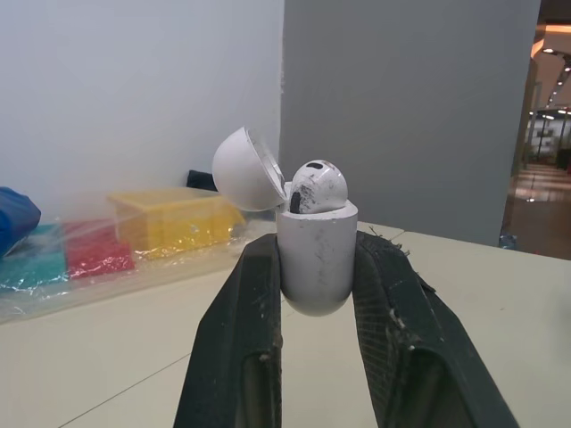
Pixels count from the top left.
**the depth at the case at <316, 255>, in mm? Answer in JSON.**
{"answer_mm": 81}

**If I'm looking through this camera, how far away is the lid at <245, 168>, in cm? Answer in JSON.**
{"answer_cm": 8.0}

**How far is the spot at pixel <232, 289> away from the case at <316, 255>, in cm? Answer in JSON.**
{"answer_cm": 2.1}

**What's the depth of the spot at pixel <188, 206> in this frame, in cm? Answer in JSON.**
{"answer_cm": 50.5}

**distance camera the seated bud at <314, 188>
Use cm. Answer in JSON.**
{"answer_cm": 8.2}

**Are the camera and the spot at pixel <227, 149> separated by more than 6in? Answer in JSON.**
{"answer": false}

